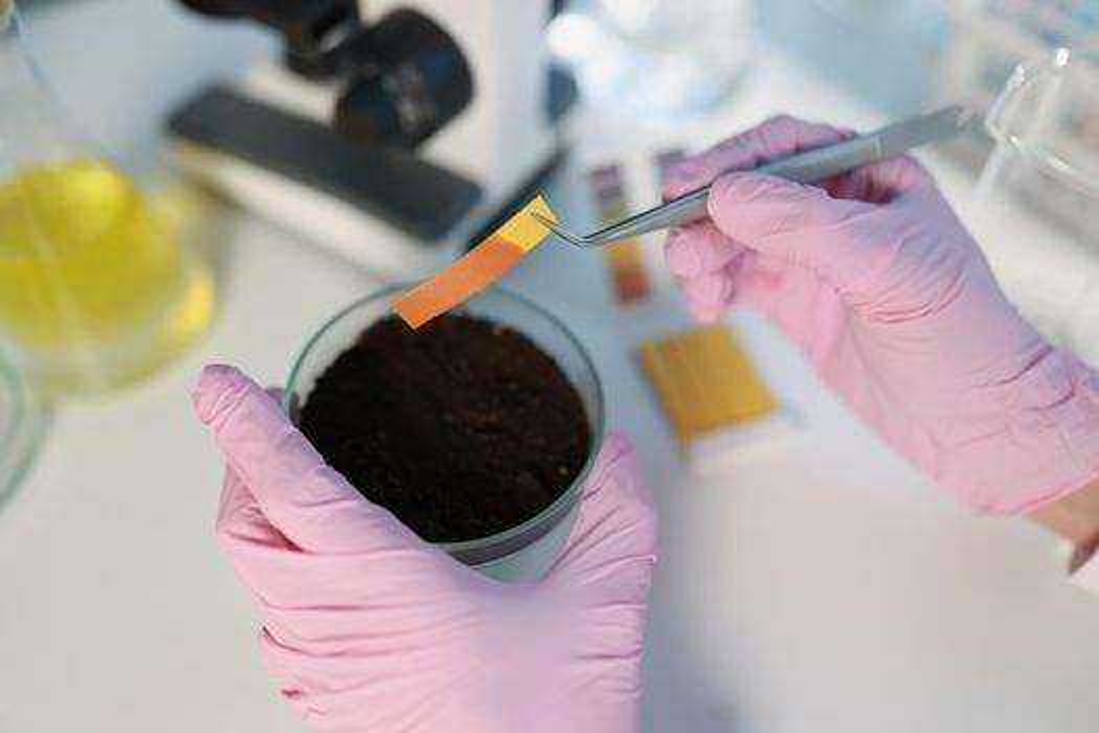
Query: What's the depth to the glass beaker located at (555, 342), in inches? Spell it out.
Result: fifteen inches
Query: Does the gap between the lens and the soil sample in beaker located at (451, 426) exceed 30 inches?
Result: no
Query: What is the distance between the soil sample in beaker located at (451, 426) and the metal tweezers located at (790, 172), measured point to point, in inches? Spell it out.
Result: five inches
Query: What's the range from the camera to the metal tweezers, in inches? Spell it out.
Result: fifteen inches
